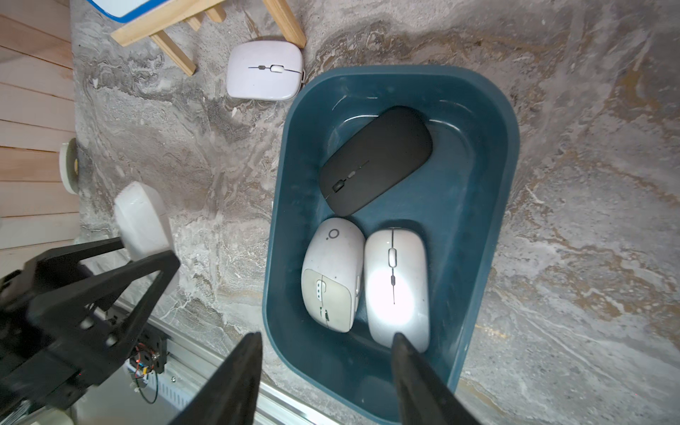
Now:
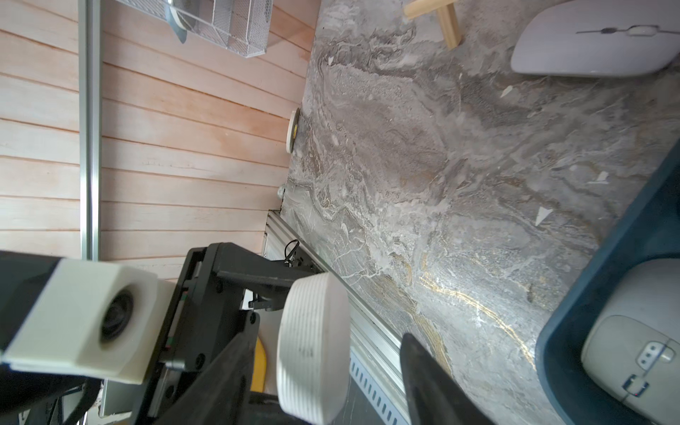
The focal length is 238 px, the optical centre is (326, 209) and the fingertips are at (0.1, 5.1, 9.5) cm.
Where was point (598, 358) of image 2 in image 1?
[309, 304]
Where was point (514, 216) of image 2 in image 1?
[261, 213]
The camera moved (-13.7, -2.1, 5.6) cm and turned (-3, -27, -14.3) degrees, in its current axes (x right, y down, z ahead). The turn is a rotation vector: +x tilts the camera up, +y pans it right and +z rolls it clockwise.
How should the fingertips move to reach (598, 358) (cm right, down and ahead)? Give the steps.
Match in image 1: (309, 304)
Lens distortion: small
Corrected for the turn = (309, 304) rotated by (3, 27, 14.3) degrees = (401, 302)
Disparity in x = 401 − 598 = -197 px
Pixels from centre = 401 − 326 = 75 px
Depth = (focal length × move right − pixels from centre × move ahead) / disparity = (238 × (-13.7) − 75 × 5.6) / (-197) = (-3260.6 − 420) / (-197) = -3680.6 / (-197) = 18.7 cm
Right of the camera ≈ 21.5 cm
Down from the camera ≈ 10.9 cm
Offset = (right, down, depth) − fingertips = (21.5, 10.9, 18.7) − (0.1, 5.1, 9.5) = (21.4, 5.8, 9.2) cm
Is that point where the fingertips would close? no
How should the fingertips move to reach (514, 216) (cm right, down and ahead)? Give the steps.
Match in image 1: (261, 213)
Lens distortion: small
Corrected for the turn = (261, 213) rotated by (3, 27, 14.3) degrees = (377, 199)
Disparity in x = 377 − 514 = -137 px
Pixels from centre = 377 − 326 = 51 px
Depth = (focal length × move right − pixels from centre × move ahead) / disparity = (238 × (-13.7) − 51 × 5.6) / (-137) = (-3260.6 − 285.6) / (-137) = -3546.2 / (-137) = 25.9 cm
Right of the camera ≈ 20.6 cm
Down from the camera ≈ 0.7 cm
Offset = (right, down, depth) − fingertips = (20.6, 0.7, 25.9) − (0.1, 5.1, 9.5) = (20.5, -4.4, 16.4) cm
Is that point where the fingertips would close? no
